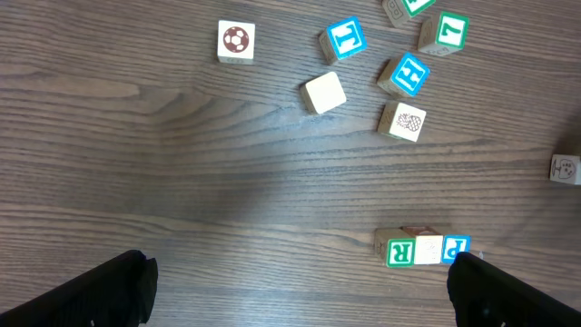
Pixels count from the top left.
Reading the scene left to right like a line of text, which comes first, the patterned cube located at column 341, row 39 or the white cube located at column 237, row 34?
the white cube

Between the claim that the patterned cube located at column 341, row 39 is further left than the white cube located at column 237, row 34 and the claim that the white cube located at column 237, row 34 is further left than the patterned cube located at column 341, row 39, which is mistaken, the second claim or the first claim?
the first claim

